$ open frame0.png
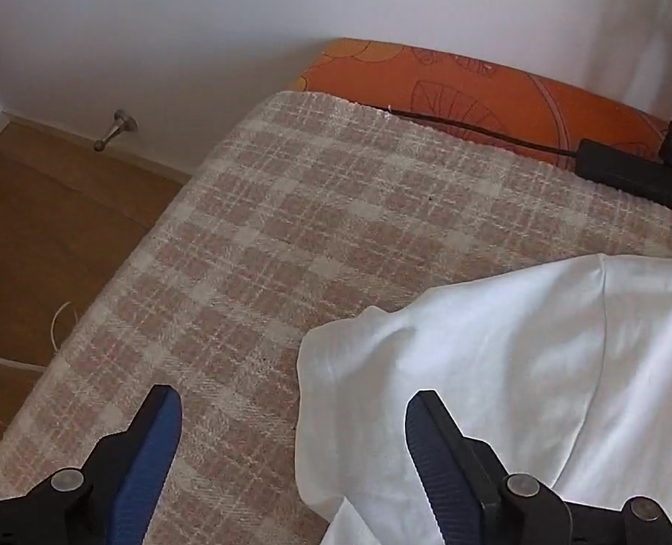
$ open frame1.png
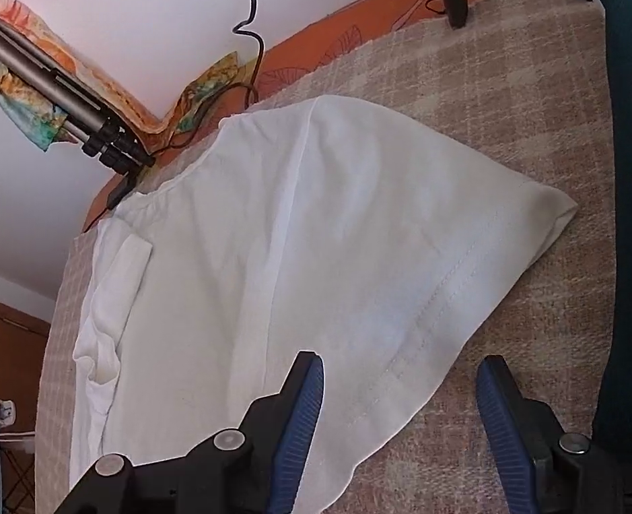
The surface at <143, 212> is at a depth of 0.358 meters.
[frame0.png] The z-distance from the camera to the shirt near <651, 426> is 0.150 meters.
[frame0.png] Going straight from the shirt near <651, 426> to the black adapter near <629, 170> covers 0.135 meters.
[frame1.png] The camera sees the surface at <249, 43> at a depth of 0.338 meters.
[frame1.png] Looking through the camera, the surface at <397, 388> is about 0.134 meters away.
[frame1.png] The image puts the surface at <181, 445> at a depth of 0.197 meters.
